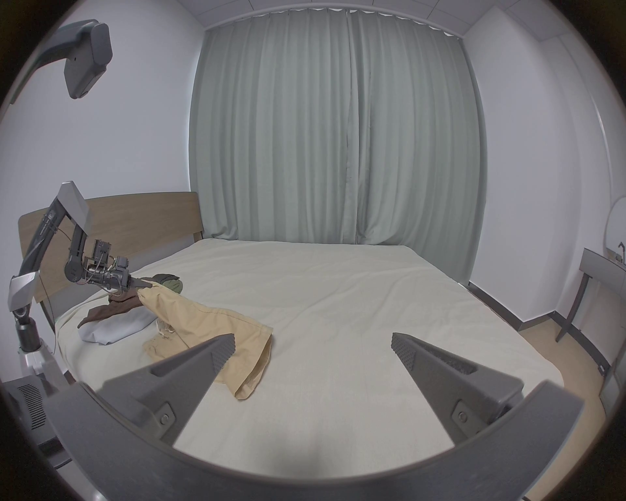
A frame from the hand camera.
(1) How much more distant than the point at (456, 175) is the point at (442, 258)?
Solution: The point at (442, 258) sits 0.23 m further back.
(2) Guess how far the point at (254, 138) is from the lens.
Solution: Somewhere near 1.25 m.
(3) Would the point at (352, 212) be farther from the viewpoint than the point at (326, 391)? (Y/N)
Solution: Y
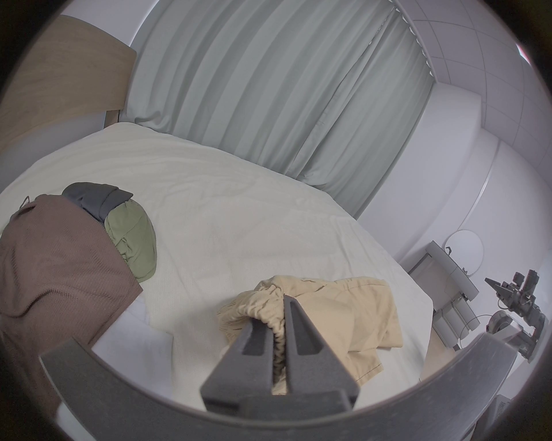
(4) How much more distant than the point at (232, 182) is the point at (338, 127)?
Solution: The point at (338, 127) sits 0.57 m further back.
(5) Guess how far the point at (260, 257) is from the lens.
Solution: Somewhere near 0.33 m.
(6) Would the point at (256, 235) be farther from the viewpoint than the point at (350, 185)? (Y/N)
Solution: N
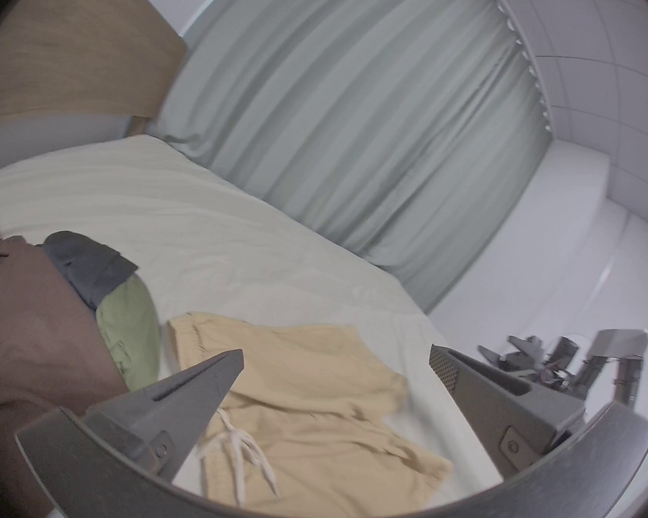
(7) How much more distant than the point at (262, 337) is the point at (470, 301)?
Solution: The point at (470, 301) sits 1.43 m further back.
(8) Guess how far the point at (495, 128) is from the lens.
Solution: Somewhere near 1.07 m.
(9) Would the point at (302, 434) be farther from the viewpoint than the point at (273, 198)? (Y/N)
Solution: N
